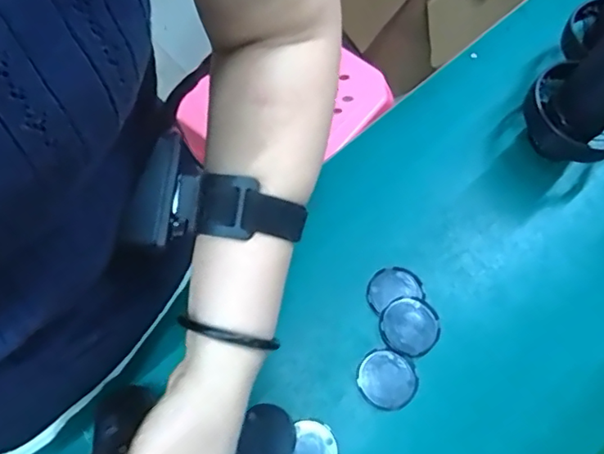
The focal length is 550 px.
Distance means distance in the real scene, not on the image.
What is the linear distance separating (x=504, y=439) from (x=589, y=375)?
0.319 ft

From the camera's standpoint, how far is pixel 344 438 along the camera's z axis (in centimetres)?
45.3

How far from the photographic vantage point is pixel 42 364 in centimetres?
32.1

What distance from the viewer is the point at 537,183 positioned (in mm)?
548

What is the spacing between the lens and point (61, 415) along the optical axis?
0.38 metres

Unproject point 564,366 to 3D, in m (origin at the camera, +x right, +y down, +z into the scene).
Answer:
(0.231, 0.123, 0.484)

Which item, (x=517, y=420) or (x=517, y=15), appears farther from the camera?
(x=517, y=15)

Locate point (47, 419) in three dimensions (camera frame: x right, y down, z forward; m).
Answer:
(-0.169, 0.128, 0.366)

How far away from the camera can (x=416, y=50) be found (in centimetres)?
117.6

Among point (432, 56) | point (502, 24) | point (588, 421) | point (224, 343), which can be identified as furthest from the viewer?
point (432, 56)

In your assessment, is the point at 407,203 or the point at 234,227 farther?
the point at 407,203

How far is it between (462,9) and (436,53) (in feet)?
0.32

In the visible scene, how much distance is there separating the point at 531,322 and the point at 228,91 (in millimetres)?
350

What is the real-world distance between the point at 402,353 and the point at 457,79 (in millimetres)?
312

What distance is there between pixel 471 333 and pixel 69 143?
0.40 metres

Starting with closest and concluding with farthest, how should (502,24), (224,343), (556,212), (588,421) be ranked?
(224,343) → (588,421) → (556,212) → (502,24)

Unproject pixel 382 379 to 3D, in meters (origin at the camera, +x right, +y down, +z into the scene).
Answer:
(0.069, 0.131, 0.471)

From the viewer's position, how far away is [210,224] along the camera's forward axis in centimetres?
30.4

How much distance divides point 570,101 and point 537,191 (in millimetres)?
90

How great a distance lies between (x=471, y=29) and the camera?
1.11 metres

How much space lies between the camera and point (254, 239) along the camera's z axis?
0.30 metres

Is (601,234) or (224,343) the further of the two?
(601,234)

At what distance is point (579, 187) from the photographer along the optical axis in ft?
1.80
